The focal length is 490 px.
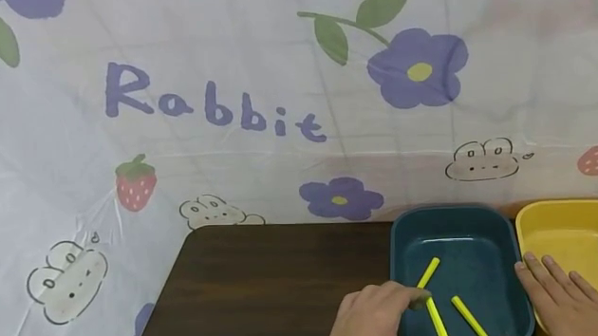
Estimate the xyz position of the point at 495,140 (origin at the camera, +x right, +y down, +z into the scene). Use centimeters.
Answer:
(23.7, -3.9, 57.3)

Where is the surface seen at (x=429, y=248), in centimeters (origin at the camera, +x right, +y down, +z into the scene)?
(18.4, 12.8, 68.2)

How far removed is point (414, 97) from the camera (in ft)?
1.776

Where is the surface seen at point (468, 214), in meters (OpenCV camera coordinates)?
(0.255, 0.078, 0.716)

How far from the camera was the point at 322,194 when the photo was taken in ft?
2.370

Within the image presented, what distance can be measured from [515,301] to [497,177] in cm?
18.0

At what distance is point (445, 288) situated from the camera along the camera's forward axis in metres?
0.623

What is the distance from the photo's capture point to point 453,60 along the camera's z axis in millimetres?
495

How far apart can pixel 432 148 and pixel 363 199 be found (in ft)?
0.526

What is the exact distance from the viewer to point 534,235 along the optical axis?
0.678 m

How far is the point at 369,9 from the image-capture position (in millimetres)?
478

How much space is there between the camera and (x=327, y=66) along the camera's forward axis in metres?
0.540

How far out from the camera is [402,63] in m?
0.512

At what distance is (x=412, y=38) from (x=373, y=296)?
0.959 ft

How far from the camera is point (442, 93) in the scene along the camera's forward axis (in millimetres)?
528
